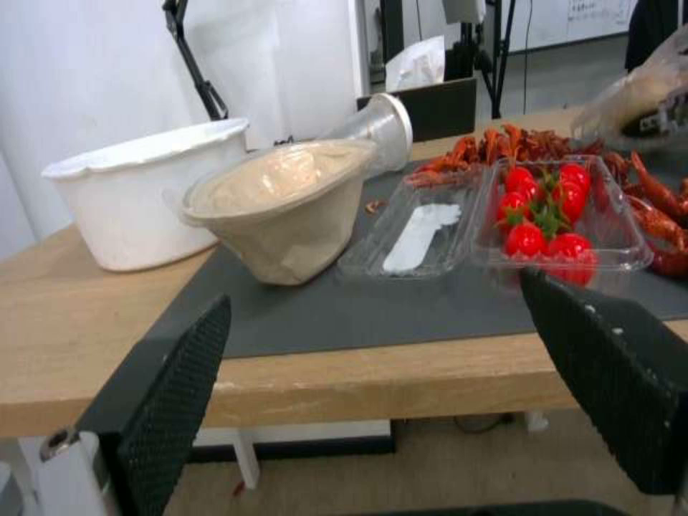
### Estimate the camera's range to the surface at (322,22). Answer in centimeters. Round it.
Approx. 71 cm

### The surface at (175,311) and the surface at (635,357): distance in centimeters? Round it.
Approx. 31 cm

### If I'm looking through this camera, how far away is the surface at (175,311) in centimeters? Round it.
Approx. 30 cm

